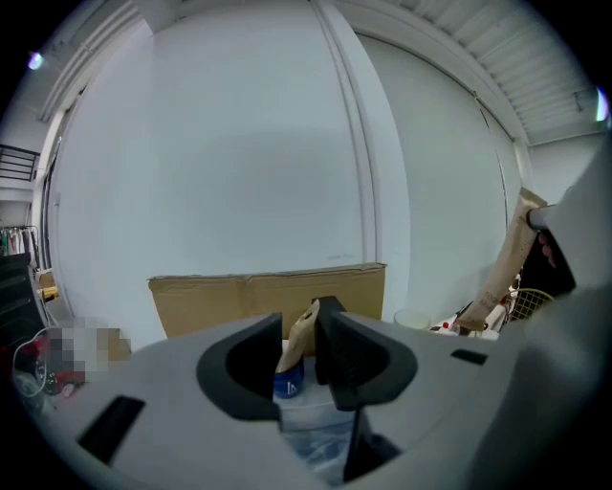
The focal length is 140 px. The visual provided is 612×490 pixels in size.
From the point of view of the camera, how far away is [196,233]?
0.296m

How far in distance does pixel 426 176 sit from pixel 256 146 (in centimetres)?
71.7

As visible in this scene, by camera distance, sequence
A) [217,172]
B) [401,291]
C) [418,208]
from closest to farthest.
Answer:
[217,172] → [401,291] → [418,208]

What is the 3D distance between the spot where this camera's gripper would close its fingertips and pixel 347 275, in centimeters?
20.6

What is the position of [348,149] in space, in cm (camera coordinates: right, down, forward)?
(10.5, -24.1, 32.1)

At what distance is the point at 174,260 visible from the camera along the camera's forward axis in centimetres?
29.2

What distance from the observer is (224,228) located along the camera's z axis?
304 millimetres

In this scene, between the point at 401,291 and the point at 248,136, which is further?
the point at 401,291

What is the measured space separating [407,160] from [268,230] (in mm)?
658

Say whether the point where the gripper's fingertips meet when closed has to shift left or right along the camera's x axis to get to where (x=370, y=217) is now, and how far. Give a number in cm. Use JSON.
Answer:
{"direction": "right", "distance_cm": 14.5}

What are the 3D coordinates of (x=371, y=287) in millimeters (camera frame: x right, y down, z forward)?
(145, 98, 303)

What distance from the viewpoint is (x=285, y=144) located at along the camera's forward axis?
304 mm

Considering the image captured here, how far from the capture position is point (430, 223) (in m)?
0.541

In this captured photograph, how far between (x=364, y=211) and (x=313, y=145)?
0.674ft

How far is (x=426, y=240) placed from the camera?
54.6 centimetres

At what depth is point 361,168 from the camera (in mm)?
324

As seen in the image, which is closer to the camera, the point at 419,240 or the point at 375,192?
the point at 375,192

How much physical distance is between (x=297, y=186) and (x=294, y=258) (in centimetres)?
16.7

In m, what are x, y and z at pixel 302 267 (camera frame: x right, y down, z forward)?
(-0.010, 0.054, 0.328)

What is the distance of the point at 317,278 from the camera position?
295mm

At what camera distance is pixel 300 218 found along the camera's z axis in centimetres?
32.2

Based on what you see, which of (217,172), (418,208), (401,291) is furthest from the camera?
(418,208)

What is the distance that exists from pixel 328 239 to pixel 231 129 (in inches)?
14.67

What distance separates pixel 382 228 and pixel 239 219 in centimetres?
32.8

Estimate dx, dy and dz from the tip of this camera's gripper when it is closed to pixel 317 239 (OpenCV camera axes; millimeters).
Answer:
(17, -64, 219)

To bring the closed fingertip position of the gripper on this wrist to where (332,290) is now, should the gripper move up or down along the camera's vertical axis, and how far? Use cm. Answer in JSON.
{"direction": "down", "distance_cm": 4.5}
